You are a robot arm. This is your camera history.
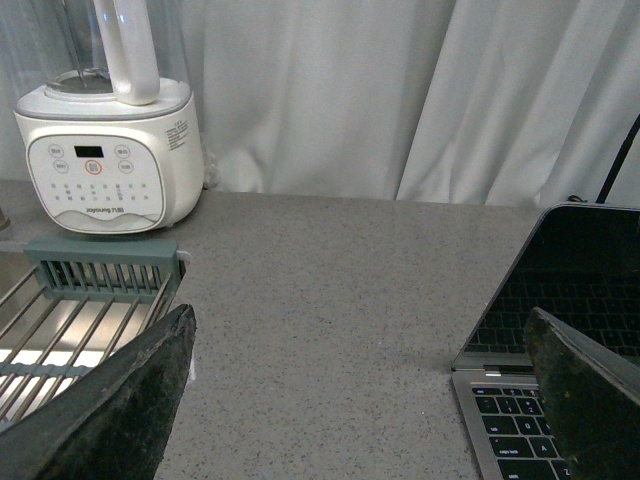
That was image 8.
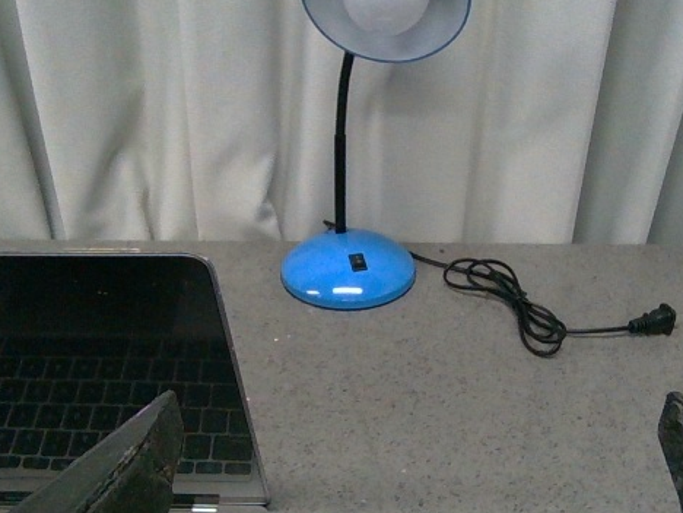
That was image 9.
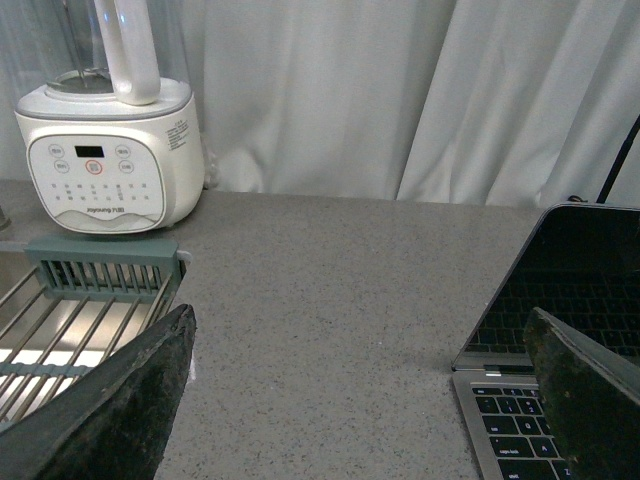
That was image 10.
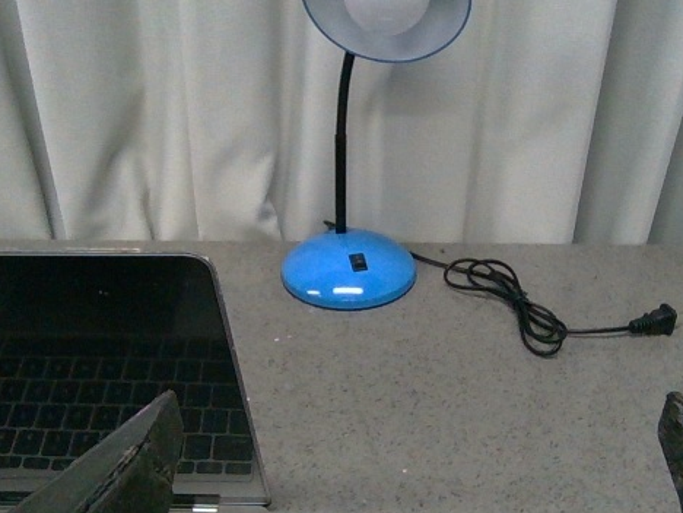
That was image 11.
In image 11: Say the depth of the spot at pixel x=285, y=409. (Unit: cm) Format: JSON {"answer_cm": 44.3}
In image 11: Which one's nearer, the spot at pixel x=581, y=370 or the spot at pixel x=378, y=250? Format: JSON {"answer": "spot at pixel x=581, y=370"}
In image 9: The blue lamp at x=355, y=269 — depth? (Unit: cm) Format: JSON {"answer_cm": 56.8}
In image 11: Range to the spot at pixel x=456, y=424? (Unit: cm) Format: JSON {"answer_cm": 42.5}
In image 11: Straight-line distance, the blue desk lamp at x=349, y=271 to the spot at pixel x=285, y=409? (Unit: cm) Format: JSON {"answer_cm": 17.1}
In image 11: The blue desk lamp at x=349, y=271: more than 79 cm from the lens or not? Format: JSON {"answer": false}
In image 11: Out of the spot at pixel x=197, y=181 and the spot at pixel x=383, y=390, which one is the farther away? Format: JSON {"answer": "spot at pixel x=197, y=181"}
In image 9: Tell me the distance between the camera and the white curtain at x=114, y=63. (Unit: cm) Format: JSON {"answer_cm": 61.3}
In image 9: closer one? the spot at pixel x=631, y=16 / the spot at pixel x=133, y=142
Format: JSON {"answer": "spot at pixel x=631, y=16"}
